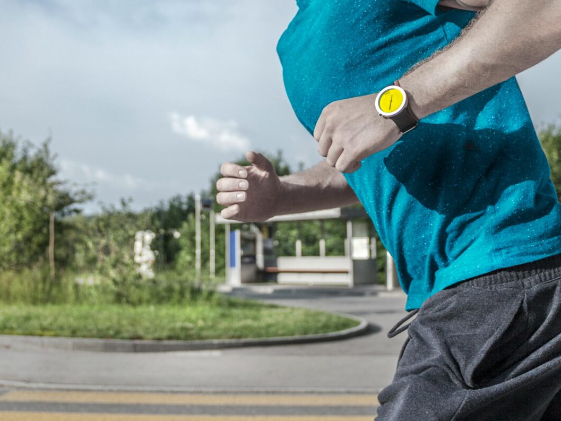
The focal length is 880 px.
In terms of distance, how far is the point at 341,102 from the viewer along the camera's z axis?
154cm

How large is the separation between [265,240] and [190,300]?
14911 mm

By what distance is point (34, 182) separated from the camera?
18198 millimetres

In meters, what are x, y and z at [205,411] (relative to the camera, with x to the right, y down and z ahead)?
(-0.55, 1.44, 6.48)

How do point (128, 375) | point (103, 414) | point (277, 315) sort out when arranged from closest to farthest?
point (103, 414) < point (128, 375) < point (277, 315)

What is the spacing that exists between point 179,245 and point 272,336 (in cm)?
2105

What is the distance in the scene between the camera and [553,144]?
28.3 metres

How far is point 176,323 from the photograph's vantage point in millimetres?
11978

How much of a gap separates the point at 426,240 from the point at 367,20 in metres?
0.43

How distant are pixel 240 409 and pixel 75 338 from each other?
162 inches

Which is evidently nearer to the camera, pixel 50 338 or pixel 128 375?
pixel 128 375

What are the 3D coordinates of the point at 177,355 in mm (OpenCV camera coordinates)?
(-1150, 1604, 9891)

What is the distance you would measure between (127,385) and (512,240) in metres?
6.51

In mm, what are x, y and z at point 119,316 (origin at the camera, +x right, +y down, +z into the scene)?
(-2311, 1507, 12669)

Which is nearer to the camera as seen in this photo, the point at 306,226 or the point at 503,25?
the point at 503,25

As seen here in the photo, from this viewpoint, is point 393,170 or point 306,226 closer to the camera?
point 393,170

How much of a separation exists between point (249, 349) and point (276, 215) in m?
8.60

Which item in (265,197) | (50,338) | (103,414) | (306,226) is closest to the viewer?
(265,197)

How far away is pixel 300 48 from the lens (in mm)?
1779

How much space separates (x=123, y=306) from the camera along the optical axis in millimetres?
14743

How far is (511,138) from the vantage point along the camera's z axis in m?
1.65

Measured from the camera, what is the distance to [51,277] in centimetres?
1594

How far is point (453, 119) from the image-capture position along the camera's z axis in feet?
5.33
